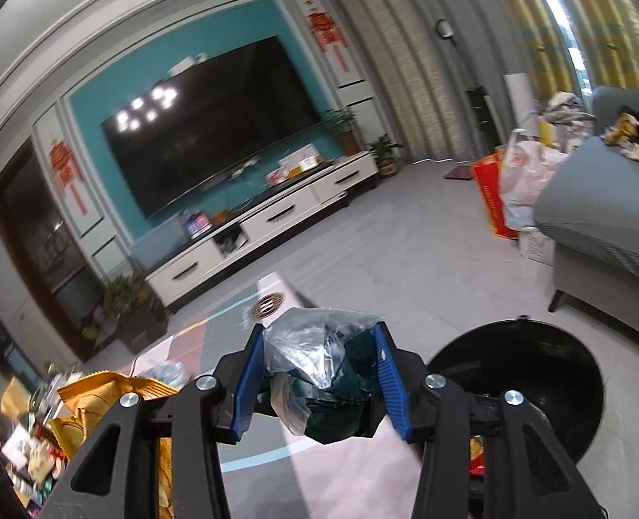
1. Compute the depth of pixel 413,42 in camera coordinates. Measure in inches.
63.7 in
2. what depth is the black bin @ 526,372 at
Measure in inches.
10.9 in
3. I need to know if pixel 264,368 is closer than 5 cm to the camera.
no
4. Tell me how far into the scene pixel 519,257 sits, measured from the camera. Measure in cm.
88.6 cm
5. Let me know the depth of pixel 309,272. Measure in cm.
156.9 cm
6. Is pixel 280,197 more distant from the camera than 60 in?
yes
